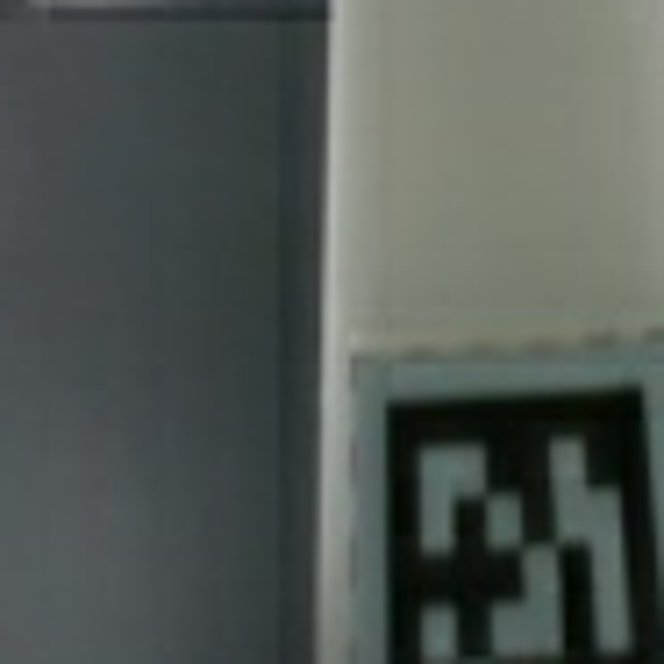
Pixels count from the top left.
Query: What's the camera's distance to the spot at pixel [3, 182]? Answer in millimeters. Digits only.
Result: 351
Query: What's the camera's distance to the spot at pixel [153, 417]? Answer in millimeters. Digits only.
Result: 395
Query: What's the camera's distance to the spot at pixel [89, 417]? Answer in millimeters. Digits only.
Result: 399
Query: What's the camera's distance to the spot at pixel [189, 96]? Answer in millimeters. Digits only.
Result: 323
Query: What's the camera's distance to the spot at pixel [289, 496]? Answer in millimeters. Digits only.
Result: 405
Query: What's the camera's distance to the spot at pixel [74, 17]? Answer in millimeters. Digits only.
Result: 316
